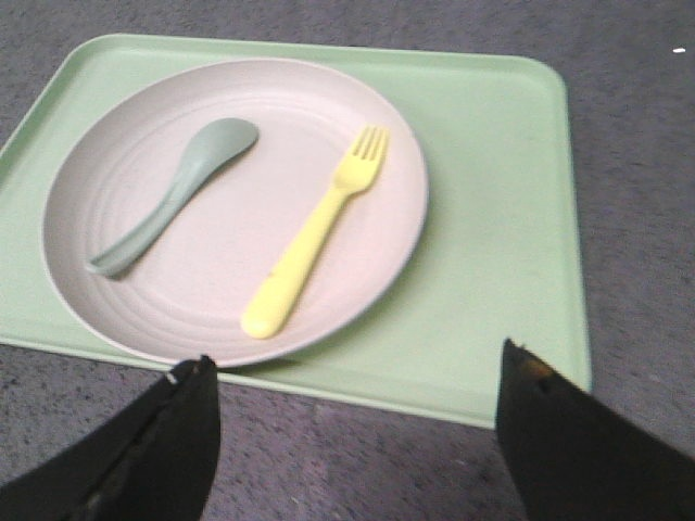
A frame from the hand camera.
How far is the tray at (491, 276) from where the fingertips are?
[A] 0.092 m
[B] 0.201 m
B
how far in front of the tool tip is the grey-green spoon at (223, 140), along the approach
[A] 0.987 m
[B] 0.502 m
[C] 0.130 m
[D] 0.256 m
D
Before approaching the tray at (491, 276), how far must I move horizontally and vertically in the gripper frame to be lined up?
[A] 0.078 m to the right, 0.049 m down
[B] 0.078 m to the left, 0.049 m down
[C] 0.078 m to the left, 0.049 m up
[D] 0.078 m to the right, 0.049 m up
A
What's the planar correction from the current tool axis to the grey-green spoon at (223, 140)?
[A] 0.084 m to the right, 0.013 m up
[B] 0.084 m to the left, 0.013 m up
B
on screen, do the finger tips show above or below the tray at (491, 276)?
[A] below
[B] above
A
